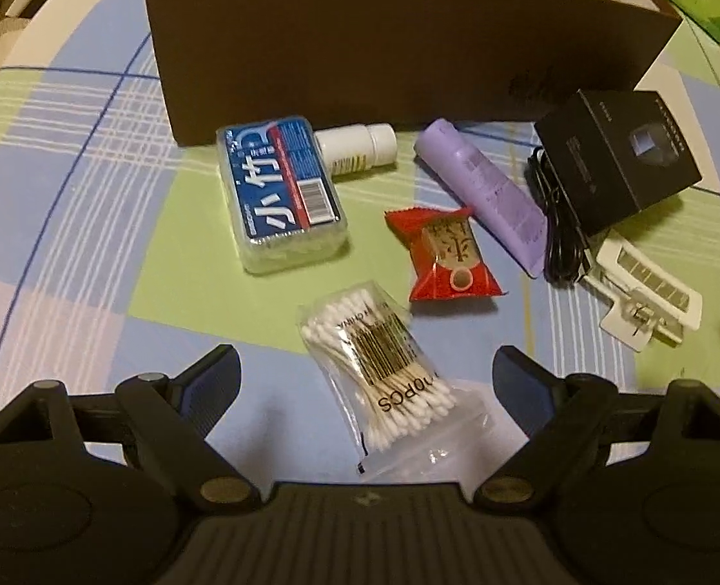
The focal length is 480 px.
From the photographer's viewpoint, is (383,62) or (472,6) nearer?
(472,6)

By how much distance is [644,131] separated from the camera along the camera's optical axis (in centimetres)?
25.3

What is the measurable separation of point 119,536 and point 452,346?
0.212 m

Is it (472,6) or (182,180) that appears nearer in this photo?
(472,6)

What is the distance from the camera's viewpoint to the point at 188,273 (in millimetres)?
242

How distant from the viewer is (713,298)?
285 millimetres

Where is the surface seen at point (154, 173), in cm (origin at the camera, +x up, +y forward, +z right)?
(6.8, 26.3, -12.4)

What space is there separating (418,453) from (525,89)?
0.235 metres

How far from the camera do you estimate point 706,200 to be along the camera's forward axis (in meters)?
0.324

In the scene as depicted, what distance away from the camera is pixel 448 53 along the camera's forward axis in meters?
0.244

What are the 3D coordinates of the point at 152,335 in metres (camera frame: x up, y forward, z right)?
(-0.024, 0.225, -0.104)

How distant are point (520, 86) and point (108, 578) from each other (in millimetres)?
322

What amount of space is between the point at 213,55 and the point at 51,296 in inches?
6.08

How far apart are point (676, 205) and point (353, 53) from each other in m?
0.276

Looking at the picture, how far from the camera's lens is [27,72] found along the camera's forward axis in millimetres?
278

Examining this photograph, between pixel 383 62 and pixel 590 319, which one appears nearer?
pixel 383 62

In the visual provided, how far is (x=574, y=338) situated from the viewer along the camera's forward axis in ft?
0.849

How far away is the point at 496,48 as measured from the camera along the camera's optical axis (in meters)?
0.245

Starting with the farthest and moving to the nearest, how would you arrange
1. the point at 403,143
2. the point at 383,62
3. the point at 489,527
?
the point at 403,143 → the point at 383,62 → the point at 489,527

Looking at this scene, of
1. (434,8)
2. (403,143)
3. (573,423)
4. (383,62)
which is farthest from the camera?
(403,143)

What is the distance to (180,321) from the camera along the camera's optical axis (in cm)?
23.1

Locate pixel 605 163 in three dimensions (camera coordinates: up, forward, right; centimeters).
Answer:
(6.9, 23.5, 13.7)

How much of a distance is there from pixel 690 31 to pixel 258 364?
25.20 inches
